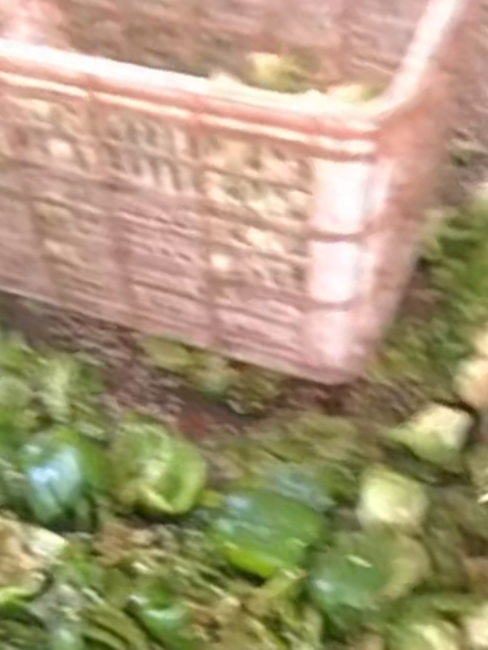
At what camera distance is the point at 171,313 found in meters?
0.832

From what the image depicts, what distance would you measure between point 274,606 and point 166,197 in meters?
0.323

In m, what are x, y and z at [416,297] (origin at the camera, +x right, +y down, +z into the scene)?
(0.166, -0.025, 0.938)

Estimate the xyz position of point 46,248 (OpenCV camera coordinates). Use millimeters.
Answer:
(-179, -69, 836)

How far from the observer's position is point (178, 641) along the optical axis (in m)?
0.667

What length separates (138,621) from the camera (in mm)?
667

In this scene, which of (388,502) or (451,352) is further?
(451,352)

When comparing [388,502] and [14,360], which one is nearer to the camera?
[388,502]

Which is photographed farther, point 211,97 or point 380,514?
point 380,514

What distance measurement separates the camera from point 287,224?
70.5 cm

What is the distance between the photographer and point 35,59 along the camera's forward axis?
0.670 m

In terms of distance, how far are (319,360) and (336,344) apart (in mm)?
25

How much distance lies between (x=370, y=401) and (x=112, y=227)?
11.20 inches

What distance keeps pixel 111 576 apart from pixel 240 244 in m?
0.277

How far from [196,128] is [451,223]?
1.241ft

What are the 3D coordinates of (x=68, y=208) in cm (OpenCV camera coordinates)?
(-14.8, -9.8, 78.7)

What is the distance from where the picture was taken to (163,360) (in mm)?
866

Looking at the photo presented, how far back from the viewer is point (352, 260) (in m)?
0.711

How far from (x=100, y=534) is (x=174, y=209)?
0.866ft

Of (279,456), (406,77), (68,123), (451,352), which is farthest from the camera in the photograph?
(451,352)

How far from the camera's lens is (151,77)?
2.142ft

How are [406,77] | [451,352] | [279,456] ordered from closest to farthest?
[406,77] → [279,456] → [451,352]

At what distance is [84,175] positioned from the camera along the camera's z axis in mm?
742
